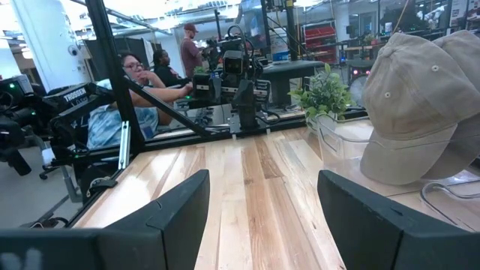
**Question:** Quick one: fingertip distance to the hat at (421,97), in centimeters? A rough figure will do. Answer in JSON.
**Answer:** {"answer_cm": 33}

